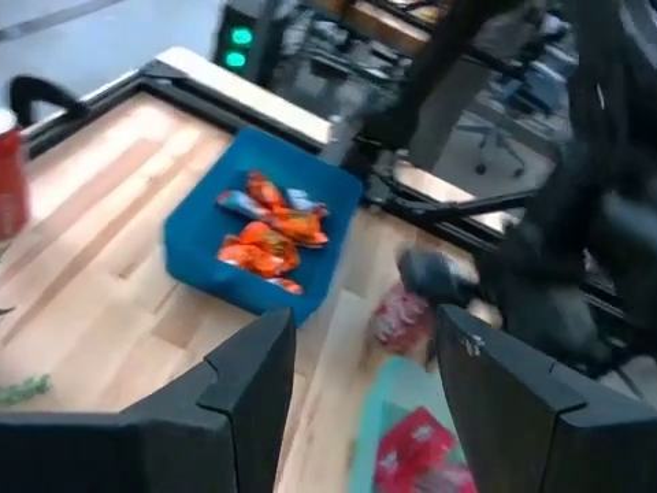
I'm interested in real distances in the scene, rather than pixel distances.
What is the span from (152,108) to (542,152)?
3.513 meters

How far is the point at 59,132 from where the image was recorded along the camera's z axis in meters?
0.561

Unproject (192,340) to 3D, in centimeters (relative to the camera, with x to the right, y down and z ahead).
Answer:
(-13.9, 9.6, 45.2)

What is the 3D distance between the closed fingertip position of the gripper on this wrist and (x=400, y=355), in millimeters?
453

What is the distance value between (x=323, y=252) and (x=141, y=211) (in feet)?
0.775

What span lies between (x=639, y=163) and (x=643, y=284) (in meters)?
0.078

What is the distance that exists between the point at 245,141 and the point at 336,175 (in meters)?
0.137

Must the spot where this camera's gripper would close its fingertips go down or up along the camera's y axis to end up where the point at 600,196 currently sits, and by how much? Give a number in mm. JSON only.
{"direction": "up", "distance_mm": 53}

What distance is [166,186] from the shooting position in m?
0.586

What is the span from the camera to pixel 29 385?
0.363 m

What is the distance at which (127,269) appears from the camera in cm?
48.1

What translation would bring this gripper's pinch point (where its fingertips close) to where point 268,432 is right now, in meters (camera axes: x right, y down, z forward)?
(-0.021, 0.013, -0.032)

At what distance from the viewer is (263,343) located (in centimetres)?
8.1

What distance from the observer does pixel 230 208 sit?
1.929 ft

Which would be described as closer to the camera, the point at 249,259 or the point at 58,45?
the point at 249,259

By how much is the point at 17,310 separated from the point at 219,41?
206.9 cm

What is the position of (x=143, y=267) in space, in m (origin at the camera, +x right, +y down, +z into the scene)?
(-0.205, 0.023, 0.490)

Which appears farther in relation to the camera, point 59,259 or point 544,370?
point 59,259

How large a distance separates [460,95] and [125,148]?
1.564 meters

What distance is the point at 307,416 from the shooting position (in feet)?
1.451

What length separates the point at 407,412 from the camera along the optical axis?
487mm

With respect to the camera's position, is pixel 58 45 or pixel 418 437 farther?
pixel 58 45

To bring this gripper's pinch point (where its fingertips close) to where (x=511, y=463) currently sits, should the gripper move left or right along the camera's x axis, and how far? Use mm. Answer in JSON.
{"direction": "right", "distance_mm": 20}

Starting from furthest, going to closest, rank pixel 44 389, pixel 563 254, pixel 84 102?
pixel 84 102 > pixel 44 389 > pixel 563 254

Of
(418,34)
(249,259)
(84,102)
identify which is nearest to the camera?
(249,259)

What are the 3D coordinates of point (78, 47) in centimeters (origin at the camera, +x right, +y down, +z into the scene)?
(-127.5, -101.7, 225.5)

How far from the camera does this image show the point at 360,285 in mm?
599
